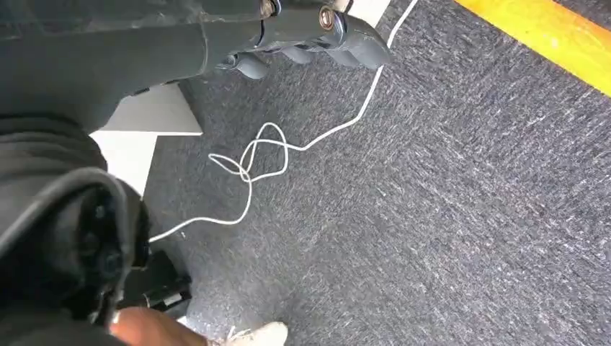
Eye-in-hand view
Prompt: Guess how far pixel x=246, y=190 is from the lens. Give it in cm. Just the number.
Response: 103.3

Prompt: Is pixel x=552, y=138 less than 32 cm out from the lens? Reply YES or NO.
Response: NO

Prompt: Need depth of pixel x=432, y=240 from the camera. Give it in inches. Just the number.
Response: 24.8

